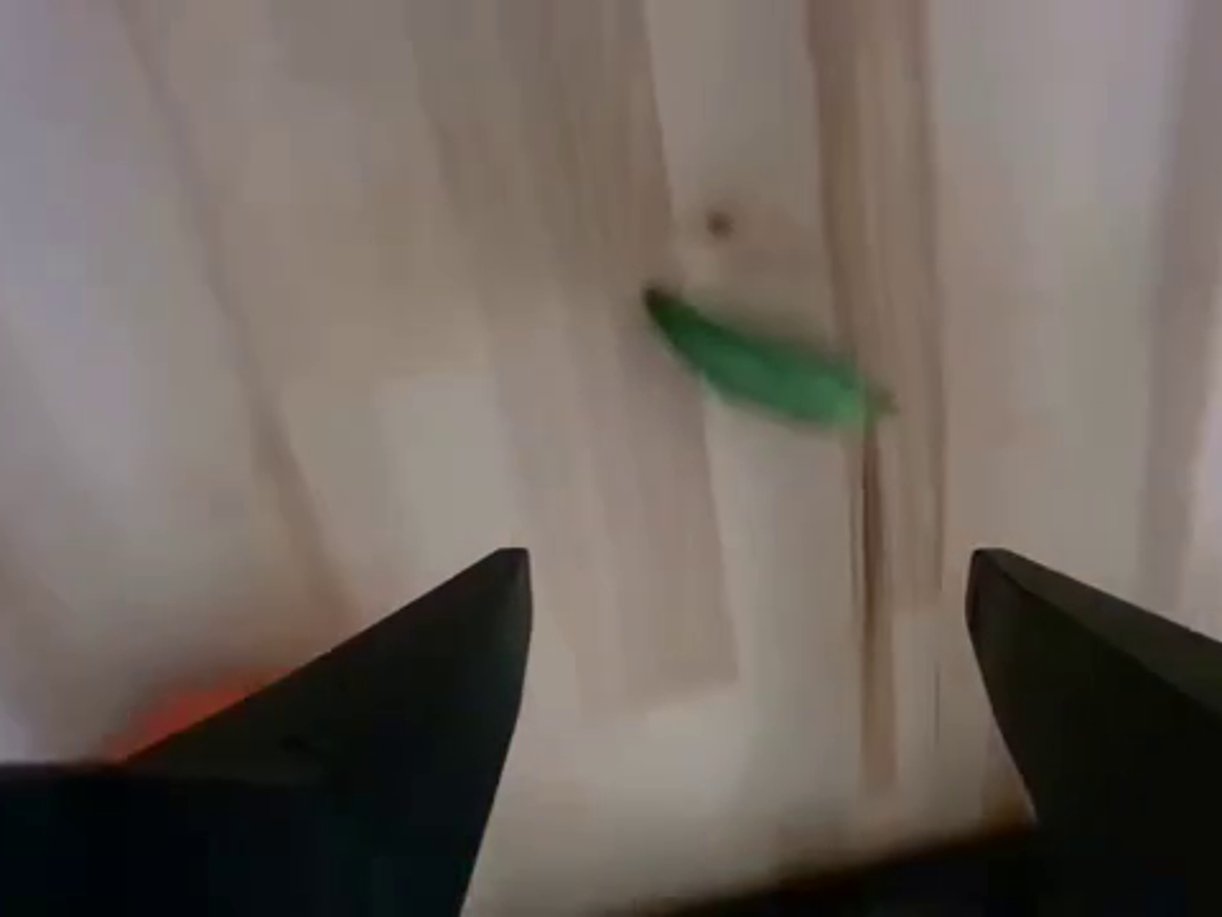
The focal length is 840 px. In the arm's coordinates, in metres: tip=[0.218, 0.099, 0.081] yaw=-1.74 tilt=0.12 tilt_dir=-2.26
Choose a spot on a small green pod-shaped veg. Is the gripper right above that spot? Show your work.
Small green pod-shaped veg: at (759, 370)
Where the gripper would land: (706, 388)
Error right in the image ≈ 0.013 m
Error up in the image ≈ 0.003 m
Image right, in the arm's axes = (cos(yaw), sin(yaw)) = (cos(-1.74), sin(-1.74)) = (-0.168, -0.986)
Image up, in the arm's axes = (-sin(yaw), cos(yaw)) = (0.986, -0.168)
Move = error right · image right + error up · image up = 0.013 · (-0.168, -0.986) + 0.003 · (0.986, -0.168) = (0.001, -0.013) m
Target = tip + move = (0.218, 0.099) + (0.001, -0.013) = (0.219, 0.086) m
Length of the move = √(0.001² + (-0.013)²) = 0.013 m
Lined up (within 0.02 m)? 0.013 < 0.02, so yes
